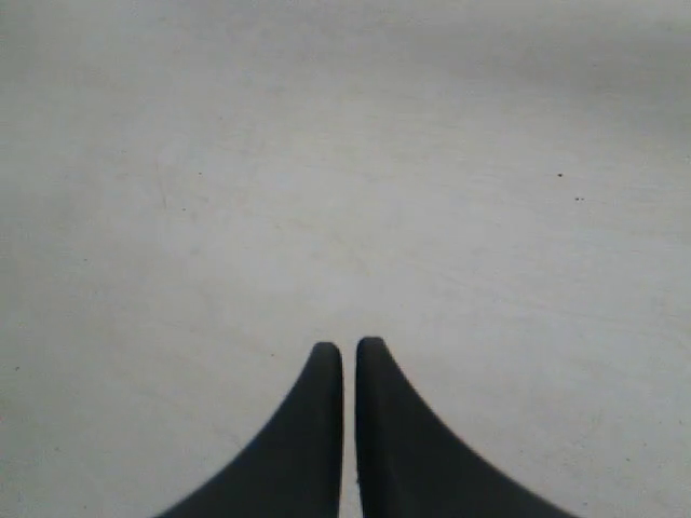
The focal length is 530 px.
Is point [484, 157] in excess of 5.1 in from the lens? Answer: yes
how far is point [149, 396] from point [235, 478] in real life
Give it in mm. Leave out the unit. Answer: 302
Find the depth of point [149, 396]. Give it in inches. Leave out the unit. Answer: 13.5
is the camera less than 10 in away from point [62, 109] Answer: no
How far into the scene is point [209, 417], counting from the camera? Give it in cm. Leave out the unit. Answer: 31.7
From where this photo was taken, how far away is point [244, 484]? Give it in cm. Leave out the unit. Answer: 6.8
